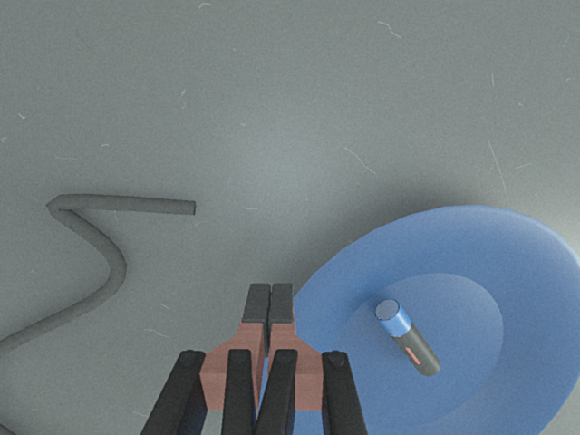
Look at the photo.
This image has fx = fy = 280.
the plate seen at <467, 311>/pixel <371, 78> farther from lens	plate seen at <467, 311>
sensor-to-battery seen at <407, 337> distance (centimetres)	14.7
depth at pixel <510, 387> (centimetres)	18.1
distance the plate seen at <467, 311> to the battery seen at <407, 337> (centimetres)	4.9
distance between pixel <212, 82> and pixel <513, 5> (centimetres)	14.2
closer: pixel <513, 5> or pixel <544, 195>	pixel <513, 5>
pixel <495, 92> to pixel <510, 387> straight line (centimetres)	18.3
